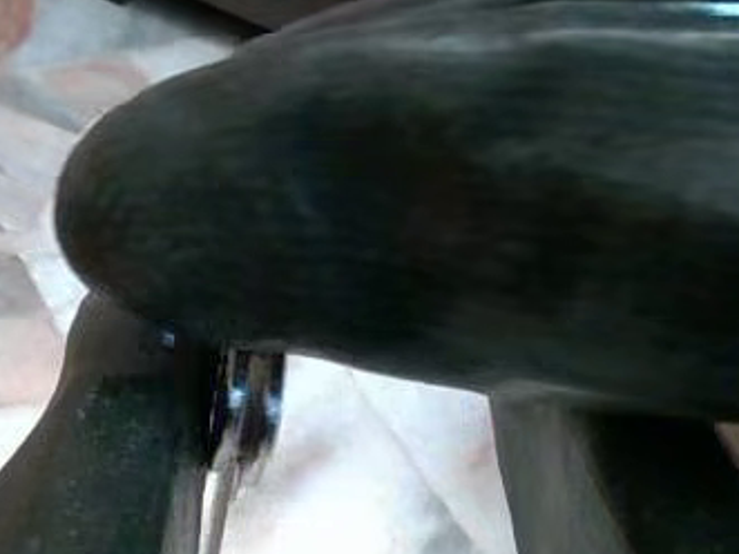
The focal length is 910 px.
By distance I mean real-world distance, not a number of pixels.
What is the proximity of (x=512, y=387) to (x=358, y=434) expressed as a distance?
1.04m

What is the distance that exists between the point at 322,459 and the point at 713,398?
39.45 inches

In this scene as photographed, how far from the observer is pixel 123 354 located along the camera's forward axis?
2.90 inches

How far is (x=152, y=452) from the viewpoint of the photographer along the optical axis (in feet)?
0.21

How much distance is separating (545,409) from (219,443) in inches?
1.12

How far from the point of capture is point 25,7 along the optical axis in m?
0.97

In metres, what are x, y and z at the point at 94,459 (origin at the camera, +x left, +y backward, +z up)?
(0.020, -0.063, -0.013)

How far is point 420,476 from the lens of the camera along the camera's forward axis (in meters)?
1.08

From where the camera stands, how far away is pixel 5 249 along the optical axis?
106.6 centimetres

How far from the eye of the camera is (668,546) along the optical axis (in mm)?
64

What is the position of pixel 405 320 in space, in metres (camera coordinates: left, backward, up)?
(-0.002, -0.061, -0.003)

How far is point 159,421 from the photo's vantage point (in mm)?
68

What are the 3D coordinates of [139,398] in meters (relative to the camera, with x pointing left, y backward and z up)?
(0.018, -0.069, -0.009)

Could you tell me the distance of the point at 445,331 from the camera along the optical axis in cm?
6.1

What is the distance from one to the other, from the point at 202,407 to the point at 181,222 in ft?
0.07

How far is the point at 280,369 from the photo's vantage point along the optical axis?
8.3 centimetres
